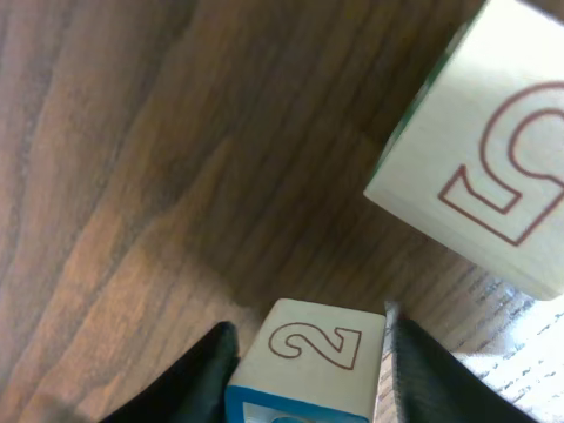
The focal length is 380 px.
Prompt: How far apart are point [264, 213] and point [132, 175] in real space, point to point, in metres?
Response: 0.039 m.

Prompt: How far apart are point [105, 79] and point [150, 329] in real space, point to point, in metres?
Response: 0.076 m.

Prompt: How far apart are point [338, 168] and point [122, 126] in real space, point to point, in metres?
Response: 0.057 m.

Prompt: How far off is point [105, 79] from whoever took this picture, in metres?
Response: 0.097 m.

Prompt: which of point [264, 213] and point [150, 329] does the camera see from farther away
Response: Point [150, 329].

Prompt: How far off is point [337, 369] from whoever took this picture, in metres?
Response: 0.077 m.

